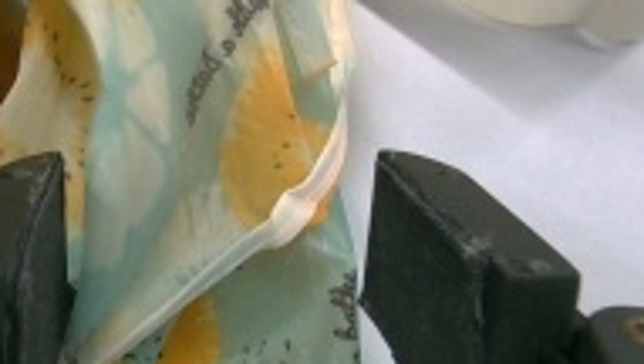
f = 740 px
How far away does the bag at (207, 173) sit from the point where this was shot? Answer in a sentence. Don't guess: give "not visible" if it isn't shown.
Seen from the camera, the bag at (207, 173) lies at a depth of 0.126 metres.

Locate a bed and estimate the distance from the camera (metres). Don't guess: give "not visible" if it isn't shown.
not visible

